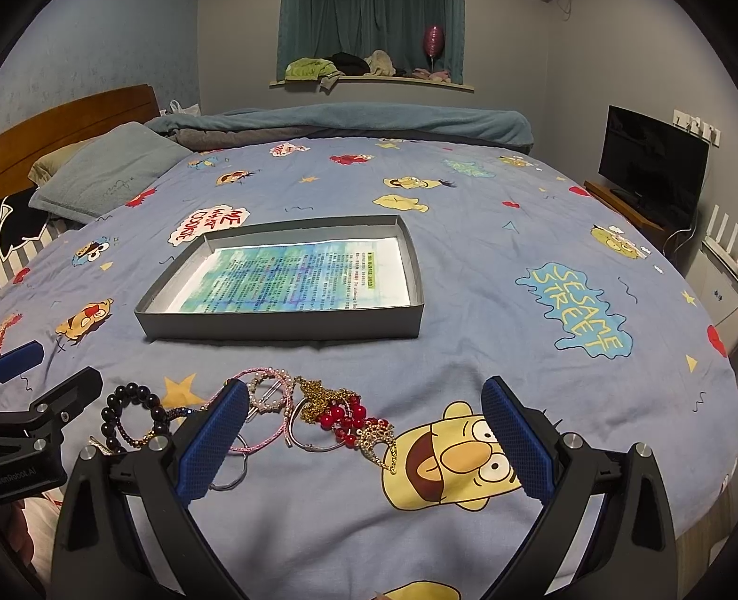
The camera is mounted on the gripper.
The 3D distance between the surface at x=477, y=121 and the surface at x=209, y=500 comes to 137 centimeters.
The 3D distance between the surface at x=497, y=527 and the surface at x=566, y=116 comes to 245 centimeters.
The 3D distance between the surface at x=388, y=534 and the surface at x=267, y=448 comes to 10 centimeters.
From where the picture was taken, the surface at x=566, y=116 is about 145 centimeters away.
